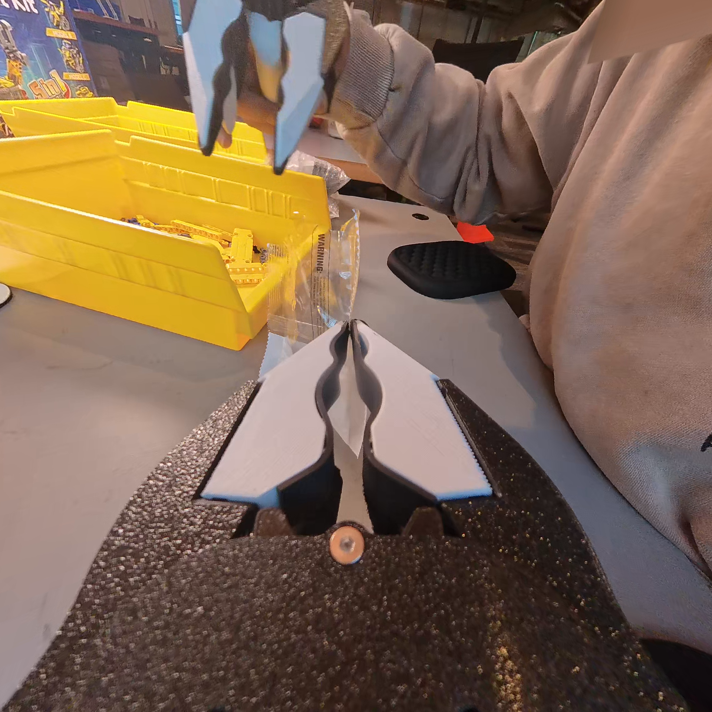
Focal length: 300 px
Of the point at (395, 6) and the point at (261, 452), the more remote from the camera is the point at (395, 6).
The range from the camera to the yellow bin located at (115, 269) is 228 millimeters.
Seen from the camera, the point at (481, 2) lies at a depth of 4465 millimeters.
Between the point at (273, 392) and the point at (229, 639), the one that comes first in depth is the point at (229, 639).
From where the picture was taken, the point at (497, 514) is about 61 millimeters away.
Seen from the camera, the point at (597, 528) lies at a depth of 193 millimeters.
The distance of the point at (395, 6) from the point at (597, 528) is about 7113 millimeters.
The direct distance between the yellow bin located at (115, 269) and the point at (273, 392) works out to 222 millimeters.
